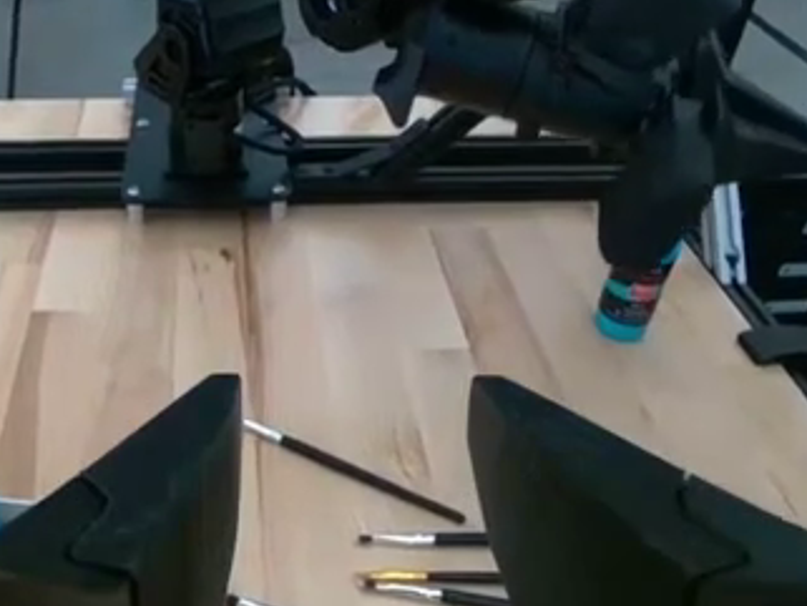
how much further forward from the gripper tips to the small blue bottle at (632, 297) Depth-wise, along the approach, the small blue bottle at (632, 297) lies in front of the fingers by 0.369 m.
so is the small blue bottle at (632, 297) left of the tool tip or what no
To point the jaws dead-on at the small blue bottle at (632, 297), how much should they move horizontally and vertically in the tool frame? Aligning the claw with the small blue bottle at (632, 297) in gripper coordinates takes 0.202 m right and 0.128 m down.
